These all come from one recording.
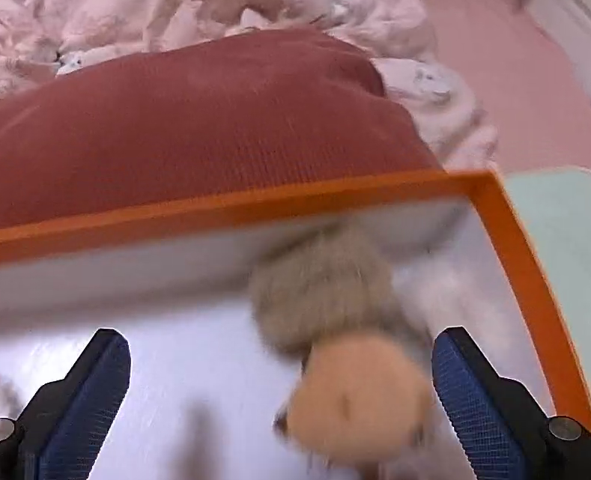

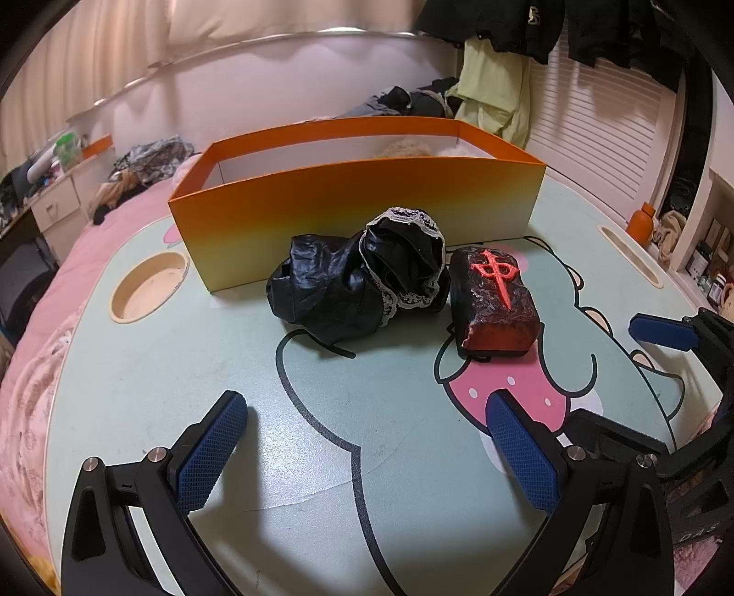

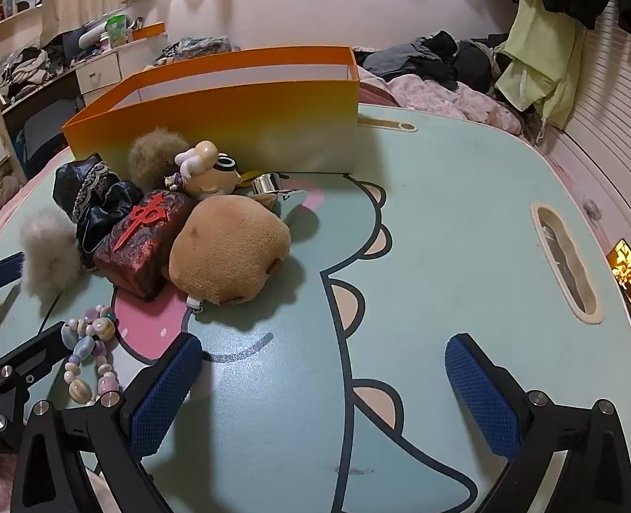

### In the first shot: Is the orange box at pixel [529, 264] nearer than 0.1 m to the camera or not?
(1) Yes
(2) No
(2)

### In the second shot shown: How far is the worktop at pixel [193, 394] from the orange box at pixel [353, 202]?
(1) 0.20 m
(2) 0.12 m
(2)

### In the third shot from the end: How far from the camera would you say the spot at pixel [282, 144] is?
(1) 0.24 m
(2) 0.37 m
(1)

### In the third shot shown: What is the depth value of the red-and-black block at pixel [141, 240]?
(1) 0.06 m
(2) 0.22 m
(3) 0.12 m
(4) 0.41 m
(3)

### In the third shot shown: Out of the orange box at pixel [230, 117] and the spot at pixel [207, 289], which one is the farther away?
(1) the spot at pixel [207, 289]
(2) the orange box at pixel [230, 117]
(2)

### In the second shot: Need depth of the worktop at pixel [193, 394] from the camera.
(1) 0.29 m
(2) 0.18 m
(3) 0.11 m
(3)

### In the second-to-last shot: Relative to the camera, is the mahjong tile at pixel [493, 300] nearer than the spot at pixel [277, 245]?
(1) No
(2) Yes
(2)

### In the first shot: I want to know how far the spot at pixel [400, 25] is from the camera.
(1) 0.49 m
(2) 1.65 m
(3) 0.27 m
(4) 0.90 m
(1)

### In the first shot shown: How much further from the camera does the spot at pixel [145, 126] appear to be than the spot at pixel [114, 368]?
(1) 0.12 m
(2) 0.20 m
(1)

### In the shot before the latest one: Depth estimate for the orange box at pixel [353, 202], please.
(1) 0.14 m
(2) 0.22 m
(1)

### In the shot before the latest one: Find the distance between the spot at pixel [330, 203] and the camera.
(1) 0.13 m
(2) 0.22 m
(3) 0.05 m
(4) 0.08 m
(1)

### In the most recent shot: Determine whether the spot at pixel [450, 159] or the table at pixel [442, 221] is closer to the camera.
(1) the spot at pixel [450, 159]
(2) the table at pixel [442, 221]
(2)

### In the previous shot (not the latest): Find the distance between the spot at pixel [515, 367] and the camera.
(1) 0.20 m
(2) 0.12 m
(2)

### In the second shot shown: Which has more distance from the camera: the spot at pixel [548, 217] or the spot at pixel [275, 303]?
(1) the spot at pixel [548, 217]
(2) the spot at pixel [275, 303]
(1)

